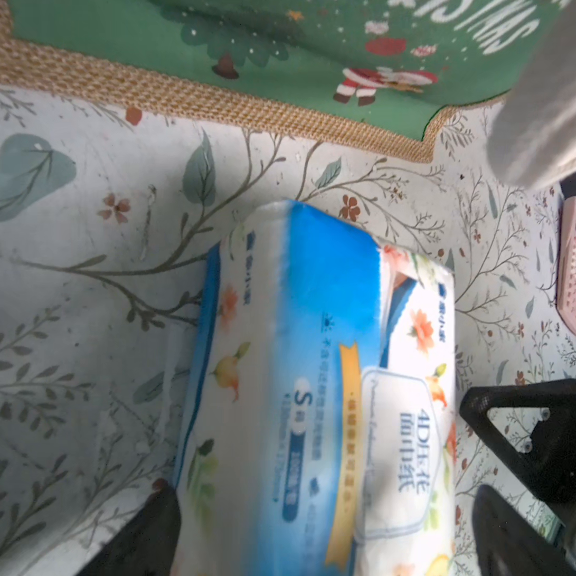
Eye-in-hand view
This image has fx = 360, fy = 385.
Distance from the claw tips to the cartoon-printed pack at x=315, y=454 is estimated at 0.7 in.
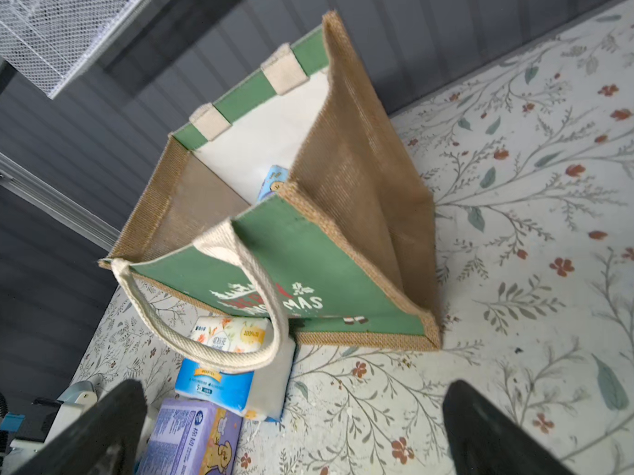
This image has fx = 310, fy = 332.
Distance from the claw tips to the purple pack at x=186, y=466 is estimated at 12.0 in.
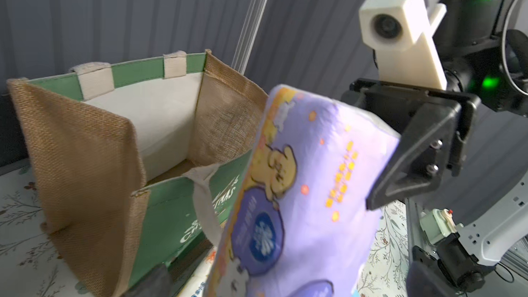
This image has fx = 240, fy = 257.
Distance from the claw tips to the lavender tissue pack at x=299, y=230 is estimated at 0.7 in.
